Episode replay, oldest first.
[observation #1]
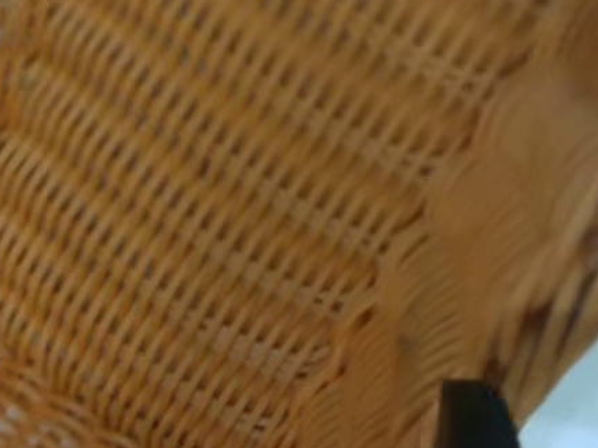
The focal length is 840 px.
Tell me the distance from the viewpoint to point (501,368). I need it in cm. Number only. 14.1
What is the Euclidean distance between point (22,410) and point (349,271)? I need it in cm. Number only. 11.9
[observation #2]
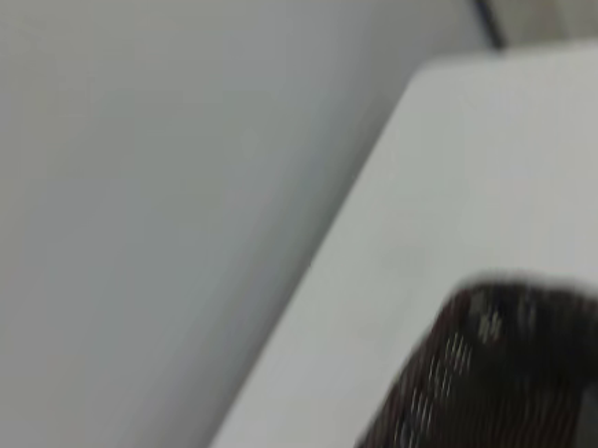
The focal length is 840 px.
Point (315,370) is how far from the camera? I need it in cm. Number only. 73.3
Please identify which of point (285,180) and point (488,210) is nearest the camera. point (488,210)
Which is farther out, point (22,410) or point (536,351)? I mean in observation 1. point (22,410)
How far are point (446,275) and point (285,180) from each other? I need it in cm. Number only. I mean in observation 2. 24.3
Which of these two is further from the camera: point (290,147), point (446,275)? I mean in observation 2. point (290,147)
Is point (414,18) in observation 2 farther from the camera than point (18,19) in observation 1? Yep
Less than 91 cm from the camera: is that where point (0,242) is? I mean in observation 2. Yep
